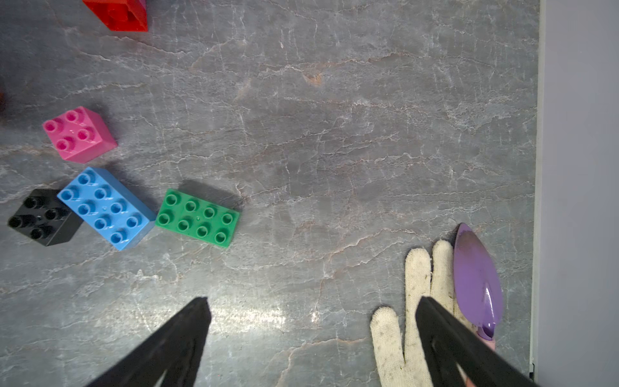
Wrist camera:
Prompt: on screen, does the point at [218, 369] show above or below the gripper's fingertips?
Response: In the picture, the point at [218, 369] is below the gripper's fingertips.

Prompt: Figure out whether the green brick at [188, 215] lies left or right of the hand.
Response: It's left for the green brick at [188, 215].

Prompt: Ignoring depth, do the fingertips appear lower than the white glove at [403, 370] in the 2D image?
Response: No.

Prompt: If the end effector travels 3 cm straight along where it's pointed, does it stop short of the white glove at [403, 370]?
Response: Yes.

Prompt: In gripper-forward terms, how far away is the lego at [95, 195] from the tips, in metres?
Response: Looks like 0.090 m.

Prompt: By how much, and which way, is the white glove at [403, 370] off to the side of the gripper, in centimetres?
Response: It comes to 9.8 cm to the right.

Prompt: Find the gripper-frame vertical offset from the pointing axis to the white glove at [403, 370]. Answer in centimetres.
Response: Move 18.1 cm down.

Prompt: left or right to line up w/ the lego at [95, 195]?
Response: My answer: left.

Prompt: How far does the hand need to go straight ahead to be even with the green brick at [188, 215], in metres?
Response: 0.096 m along the approach axis.

